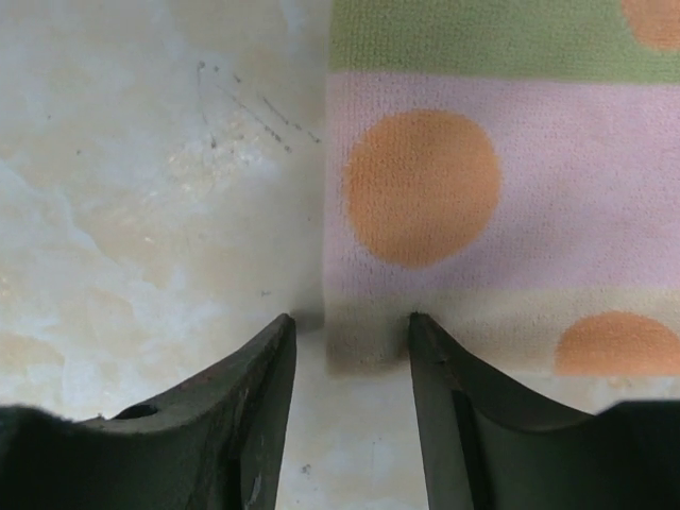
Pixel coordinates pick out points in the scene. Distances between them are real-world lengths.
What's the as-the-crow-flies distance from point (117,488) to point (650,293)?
16.0 centimeters
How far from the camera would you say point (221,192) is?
14.0 centimeters
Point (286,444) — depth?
16.7 centimeters
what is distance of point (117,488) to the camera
4.3 centimeters
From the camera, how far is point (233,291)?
14.9 centimeters
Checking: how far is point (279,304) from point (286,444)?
5.5 centimeters
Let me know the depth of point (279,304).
15.1 centimeters
